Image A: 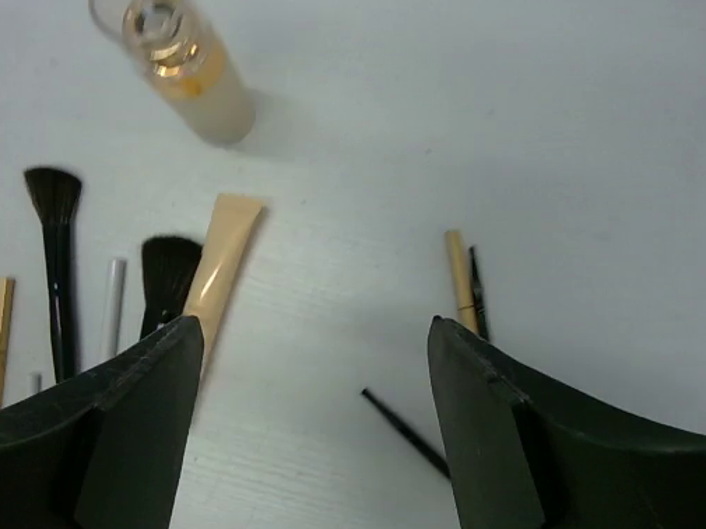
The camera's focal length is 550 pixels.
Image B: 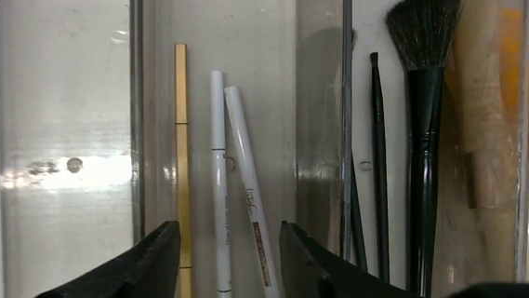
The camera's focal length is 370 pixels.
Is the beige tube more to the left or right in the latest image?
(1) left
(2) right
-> 2
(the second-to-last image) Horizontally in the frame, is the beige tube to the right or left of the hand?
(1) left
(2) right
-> 1
